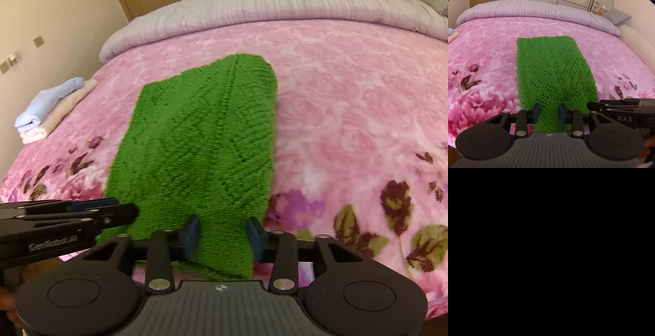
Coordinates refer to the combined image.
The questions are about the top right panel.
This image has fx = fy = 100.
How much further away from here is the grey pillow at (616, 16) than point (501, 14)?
26.1 centimeters.

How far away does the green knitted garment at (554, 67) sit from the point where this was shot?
About 20.0 centimeters from the camera.

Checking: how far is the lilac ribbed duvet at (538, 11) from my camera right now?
Estimated at 67.6 centimeters.

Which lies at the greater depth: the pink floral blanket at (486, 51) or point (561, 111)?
I think the pink floral blanket at (486, 51).

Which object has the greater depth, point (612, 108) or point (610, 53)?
It's point (610, 53).

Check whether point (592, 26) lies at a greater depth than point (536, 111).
Yes.

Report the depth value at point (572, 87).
Roughly 17.9 centimeters from the viewpoint.

